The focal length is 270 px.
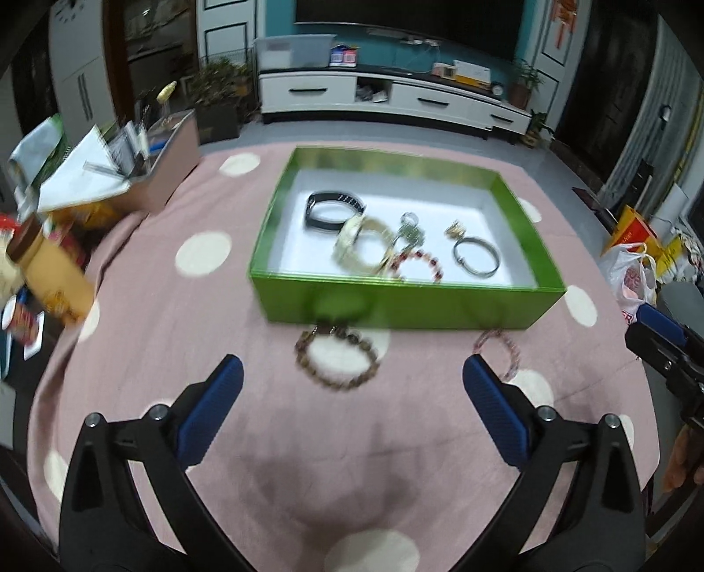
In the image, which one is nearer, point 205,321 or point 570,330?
point 205,321

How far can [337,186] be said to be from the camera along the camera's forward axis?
0.35 meters

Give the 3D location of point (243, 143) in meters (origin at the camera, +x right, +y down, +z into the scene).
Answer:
(-0.650, -0.810, 1.377)

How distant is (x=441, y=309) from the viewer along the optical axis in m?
0.21

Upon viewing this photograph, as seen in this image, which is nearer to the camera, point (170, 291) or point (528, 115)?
point (170, 291)

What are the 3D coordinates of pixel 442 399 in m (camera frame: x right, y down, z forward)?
(0.077, 0.103, 0.205)

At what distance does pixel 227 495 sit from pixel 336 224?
0.28 metres

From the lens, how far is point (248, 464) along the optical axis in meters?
0.16

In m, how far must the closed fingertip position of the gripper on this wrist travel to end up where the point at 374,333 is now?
0.11

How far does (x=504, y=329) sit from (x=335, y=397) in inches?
7.19

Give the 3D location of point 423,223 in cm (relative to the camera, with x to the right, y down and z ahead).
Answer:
(9.3, -7.2, 33.7)

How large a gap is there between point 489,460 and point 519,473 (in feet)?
0.13

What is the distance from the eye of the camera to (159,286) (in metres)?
0.25

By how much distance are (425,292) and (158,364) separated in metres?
0.24

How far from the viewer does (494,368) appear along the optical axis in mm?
223

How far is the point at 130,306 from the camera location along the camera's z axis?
226 millimetres

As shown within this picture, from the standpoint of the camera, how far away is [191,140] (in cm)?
36.2

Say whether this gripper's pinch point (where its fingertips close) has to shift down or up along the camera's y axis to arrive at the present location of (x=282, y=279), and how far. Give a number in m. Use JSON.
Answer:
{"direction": "up", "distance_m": 0.034}

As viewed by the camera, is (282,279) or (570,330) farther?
(570,330)

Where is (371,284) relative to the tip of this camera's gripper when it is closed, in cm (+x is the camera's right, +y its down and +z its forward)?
(1.4, -3.1, 5.3)

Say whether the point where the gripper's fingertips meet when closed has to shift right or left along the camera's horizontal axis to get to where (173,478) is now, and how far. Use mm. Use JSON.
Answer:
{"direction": "left", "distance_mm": 41}

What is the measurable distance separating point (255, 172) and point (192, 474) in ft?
1.34

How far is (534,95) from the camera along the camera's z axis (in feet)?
5.17

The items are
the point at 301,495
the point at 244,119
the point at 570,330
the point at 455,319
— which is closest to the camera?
the point at 301,495

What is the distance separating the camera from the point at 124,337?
204 millimetres

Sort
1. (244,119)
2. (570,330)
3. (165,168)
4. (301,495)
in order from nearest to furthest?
(301,495) < (570,330) < (165,168) < (244,119)

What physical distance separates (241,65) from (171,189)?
1.64m
